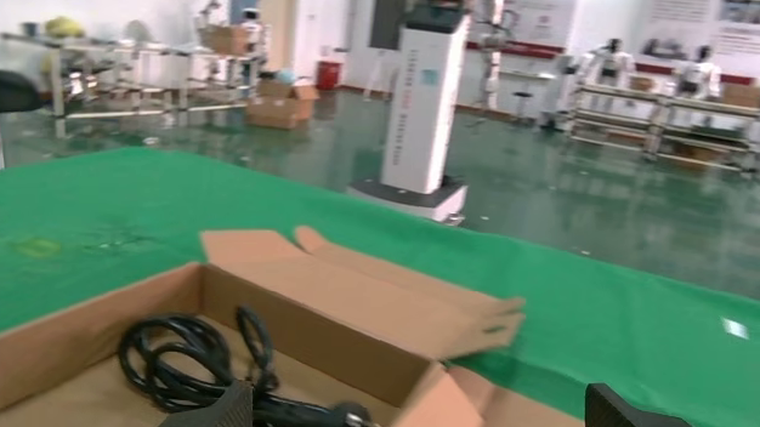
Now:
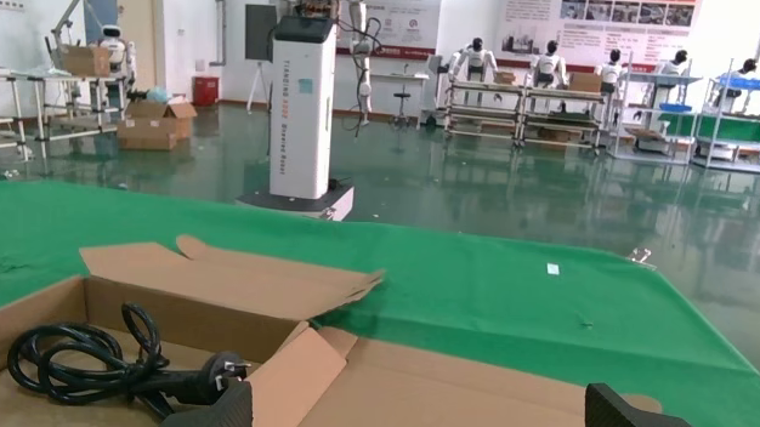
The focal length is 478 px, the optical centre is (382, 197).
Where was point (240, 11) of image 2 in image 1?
[369, 0]
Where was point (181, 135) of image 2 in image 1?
[301, 116]
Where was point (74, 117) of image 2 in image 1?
[212, 91]
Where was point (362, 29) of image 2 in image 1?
[495, 22]
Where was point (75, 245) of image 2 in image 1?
[198, 224]
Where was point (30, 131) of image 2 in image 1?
[175, 101]
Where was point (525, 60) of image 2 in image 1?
[667, 65]
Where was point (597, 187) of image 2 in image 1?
[740, 216]
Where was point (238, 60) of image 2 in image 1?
[362, 47]
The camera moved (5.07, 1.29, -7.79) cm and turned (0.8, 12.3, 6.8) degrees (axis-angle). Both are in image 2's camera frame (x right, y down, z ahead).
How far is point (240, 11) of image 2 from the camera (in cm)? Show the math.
Same point in image 1: (369, 0)
Lens distortion: small
Without the rotation = (369, 0) rotated by (-0.8, -12.3, -6.8) degrees = (241, 10)
Disparity in x = 241 - 240 = 1 px, too small to triangulate
Depth ≈ 686.6 cm
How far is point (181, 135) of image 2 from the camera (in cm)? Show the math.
Same point in image 1: (301, 116)
Lens distortion: small
Without the rotation = (301, 116) rotated by (-0.8, -12.3, -6.8) degrees = (181, 135)
Disparity in x = 181 - 181 = 0 px, too small to triangulate
Depth ≈ 527.3 cm
